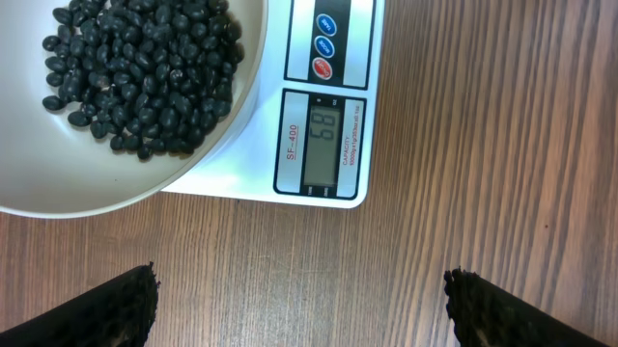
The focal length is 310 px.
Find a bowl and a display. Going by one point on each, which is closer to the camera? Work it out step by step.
Bowl: at (68, 179), depth ≈ 15.9 cm
Display: at (321, 159), depth ≈ 20.4 cm
Comparison: 15.9 < 20.4
Closer to the camera: bowl
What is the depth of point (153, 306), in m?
0.096
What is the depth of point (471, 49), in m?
0.217
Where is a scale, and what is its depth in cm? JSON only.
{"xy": [291, 158], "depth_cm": 20.2}
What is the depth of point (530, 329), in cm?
6.6
